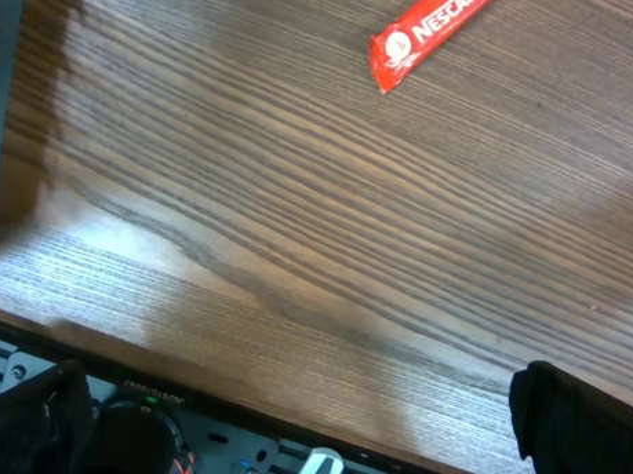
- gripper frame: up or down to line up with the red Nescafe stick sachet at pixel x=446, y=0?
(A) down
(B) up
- (B)
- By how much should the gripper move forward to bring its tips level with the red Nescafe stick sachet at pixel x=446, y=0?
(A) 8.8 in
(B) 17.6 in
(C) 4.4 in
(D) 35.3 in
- (A)
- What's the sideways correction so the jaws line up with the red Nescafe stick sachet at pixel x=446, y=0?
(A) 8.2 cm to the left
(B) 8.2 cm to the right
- (B)
